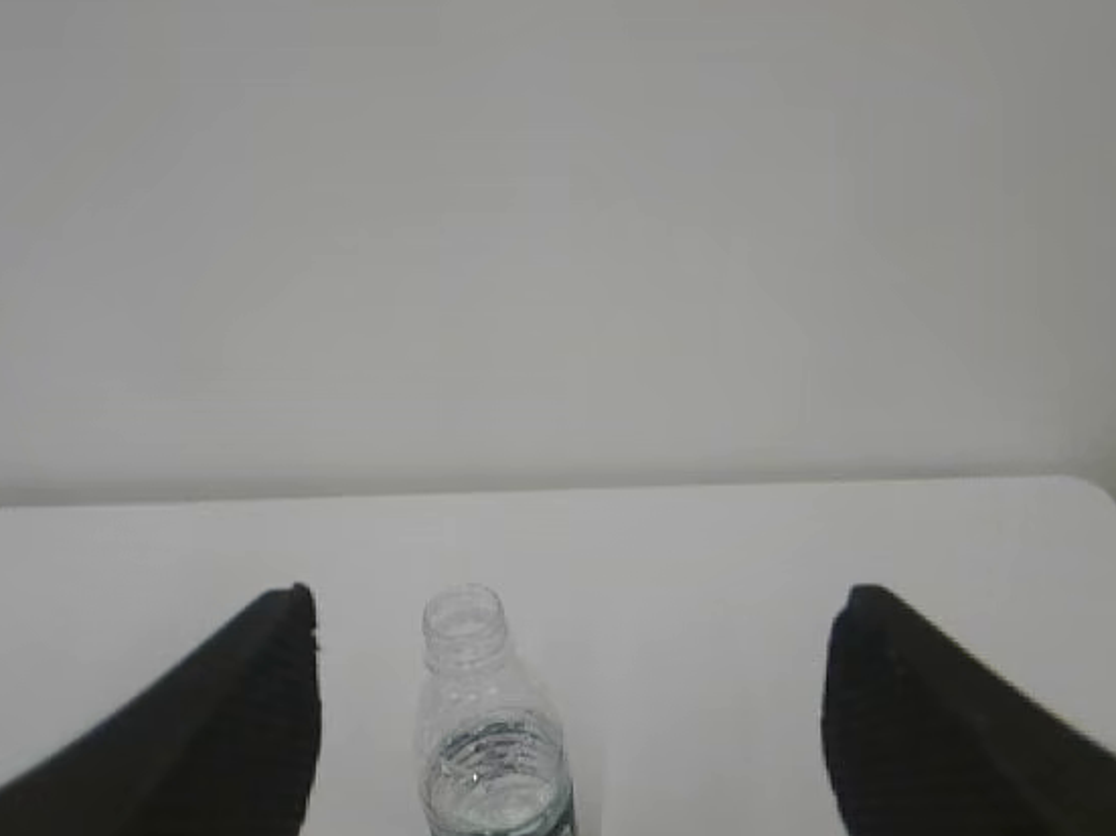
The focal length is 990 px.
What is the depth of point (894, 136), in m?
0.56
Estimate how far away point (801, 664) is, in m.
0.54
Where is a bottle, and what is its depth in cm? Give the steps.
Location: (499, 806)
Edge pixels: (421, 775), (567, 751)
Size in pixels = √((567 − 421)² + (775 − 751)²) = 148 px
True size ≈ 5.5 cm
Depth = focal length × true size ÷ size in pixels = 990 × 5.5 ÷ 148 = 36.8 cm
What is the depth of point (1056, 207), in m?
0.58
